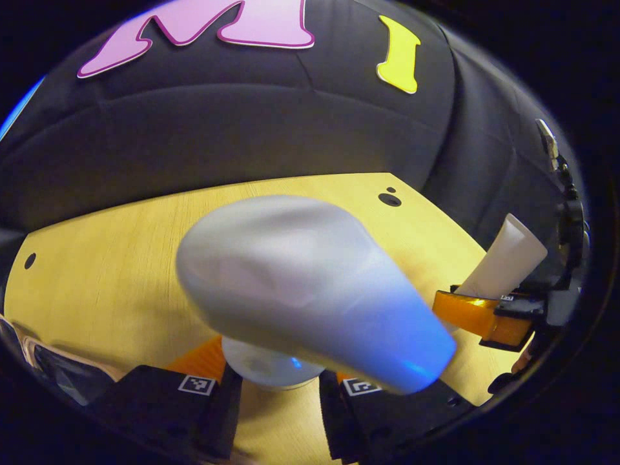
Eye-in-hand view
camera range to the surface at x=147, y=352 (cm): 13
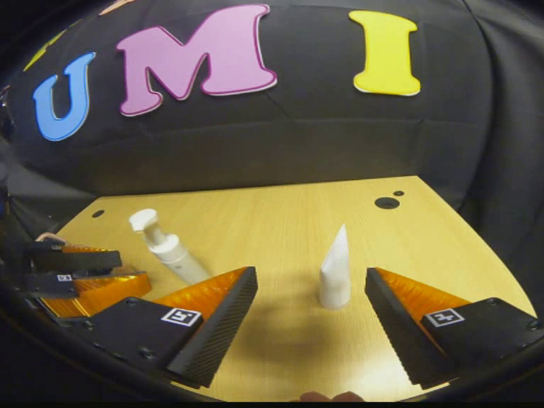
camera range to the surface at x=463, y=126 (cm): 38
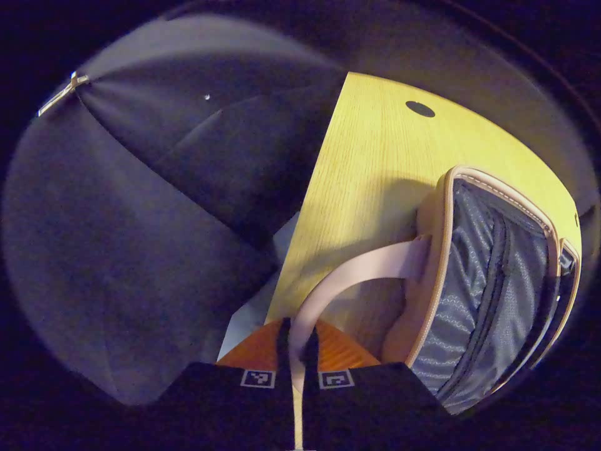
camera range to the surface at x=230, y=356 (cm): 8
